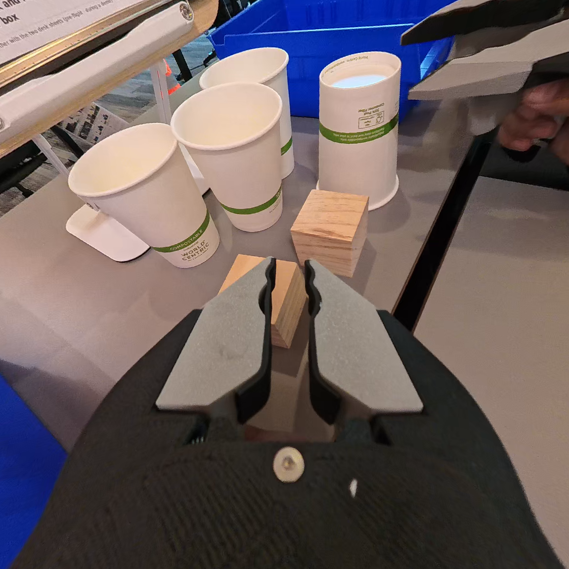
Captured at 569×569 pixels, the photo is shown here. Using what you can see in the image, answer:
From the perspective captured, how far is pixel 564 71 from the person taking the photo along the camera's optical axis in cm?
14.3

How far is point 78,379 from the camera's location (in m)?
0.236

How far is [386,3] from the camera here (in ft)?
1.263

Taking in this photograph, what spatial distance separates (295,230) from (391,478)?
0.180 m

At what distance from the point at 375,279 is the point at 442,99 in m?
0.304

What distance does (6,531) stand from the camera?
0.112 m

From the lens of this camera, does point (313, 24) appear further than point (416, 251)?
Yes

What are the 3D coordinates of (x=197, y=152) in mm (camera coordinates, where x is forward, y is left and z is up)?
(198, 65, 100)

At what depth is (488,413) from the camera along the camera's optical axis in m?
0.160

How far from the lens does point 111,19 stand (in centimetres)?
22.1

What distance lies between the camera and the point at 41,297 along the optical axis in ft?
0.995

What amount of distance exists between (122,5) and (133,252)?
0.220 metres

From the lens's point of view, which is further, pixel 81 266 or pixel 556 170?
pixel 81 266

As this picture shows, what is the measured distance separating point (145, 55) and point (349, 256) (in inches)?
10.07

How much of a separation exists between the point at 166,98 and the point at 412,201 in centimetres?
31.4

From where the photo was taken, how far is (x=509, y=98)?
174 mm

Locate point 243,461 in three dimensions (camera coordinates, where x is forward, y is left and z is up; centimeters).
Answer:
(5.0, 0.8, -3.4)

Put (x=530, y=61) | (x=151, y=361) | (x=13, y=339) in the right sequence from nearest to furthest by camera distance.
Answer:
(x=151, y=361)
(x=530, y=61)
(x=13, y=339)

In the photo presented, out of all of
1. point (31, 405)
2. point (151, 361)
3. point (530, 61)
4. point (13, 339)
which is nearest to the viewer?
point (151, 361)

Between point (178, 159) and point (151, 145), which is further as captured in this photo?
point (151, 145)

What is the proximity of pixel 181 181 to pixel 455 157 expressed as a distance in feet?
0.946

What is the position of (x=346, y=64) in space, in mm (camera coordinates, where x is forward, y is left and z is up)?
(210, -51, 180)

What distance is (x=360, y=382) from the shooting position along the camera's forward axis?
0.226 ft
